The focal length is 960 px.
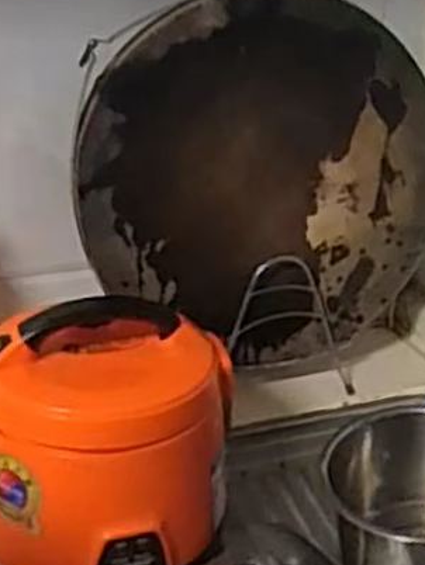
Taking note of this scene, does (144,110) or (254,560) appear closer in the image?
(254,560)

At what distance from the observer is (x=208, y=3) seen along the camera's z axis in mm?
842

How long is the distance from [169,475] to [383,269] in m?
0.38

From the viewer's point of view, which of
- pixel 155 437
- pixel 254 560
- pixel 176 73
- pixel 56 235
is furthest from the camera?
pixel 56 235

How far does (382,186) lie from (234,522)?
0.36m

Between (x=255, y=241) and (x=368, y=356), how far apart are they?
8.79 inches

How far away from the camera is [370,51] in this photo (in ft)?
2.95

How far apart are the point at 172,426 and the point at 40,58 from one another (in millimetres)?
434

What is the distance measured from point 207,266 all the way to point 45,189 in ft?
0.55

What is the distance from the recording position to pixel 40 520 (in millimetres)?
696

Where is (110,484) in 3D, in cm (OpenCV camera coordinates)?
(-6.9, 13.6, 67.7)

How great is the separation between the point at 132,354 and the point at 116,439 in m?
0.08

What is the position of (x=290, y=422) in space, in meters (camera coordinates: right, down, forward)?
(0.077, 0.135, 0.951)

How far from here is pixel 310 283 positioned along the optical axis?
951mm

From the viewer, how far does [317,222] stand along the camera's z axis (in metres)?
0.94

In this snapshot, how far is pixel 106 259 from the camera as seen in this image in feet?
2.96

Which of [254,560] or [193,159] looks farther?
[193,159]

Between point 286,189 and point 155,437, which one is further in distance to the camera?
point 286,189

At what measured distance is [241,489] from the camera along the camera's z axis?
0.88 m

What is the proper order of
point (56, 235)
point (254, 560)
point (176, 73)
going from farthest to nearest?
point (56, 235)
point (176, 73)
point (254, 560)

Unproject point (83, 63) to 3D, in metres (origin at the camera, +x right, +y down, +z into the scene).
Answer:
(-0.114, -0.193, 0.841)

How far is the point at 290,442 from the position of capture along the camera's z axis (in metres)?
0.94

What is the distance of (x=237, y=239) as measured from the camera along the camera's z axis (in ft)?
3.01
